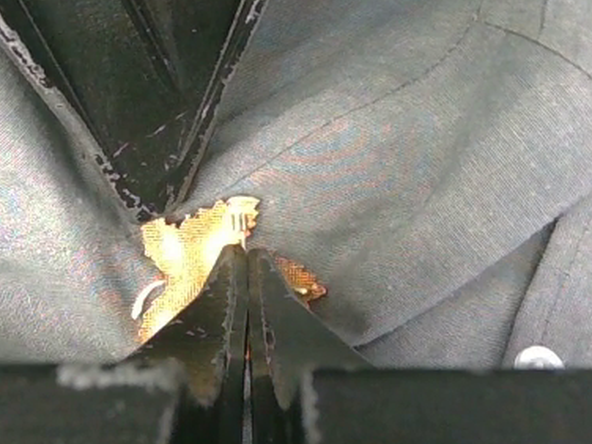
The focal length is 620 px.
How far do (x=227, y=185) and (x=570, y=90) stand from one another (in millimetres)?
84

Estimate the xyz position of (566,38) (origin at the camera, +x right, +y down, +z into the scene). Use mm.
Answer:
(66, -45, 151)

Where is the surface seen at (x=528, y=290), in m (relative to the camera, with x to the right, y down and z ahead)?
(0.057, 0.017, 0.157)

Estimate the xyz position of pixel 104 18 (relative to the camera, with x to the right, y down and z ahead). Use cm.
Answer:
(-3.4, -3.6, 10.5)

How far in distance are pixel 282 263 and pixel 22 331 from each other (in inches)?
2.52

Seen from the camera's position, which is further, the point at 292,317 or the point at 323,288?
the point at 323,288

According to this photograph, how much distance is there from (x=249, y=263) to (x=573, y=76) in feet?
0.29

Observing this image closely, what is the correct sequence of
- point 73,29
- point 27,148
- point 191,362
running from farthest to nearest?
1. point 27,148
2. point 73,29
3. point 191,362

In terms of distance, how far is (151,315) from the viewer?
14.8 centimetres

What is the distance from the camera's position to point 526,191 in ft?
0.48

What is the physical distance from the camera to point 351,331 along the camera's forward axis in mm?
149

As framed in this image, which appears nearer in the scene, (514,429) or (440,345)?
(514,429)

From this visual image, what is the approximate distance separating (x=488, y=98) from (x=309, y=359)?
0.10 m

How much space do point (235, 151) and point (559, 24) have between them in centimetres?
8.6

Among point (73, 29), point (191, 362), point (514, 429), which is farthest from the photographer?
point (73, 29)

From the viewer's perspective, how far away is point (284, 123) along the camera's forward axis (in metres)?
0.15

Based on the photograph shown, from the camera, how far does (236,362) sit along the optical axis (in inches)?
3.23

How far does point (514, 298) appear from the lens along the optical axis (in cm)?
15.8

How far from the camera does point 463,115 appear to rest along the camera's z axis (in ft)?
0.51

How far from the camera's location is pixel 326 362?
83 millimetres

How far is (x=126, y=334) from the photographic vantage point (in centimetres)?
14.7

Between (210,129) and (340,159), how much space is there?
0.111ft

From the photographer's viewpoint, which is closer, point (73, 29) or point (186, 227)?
point (73, 29)
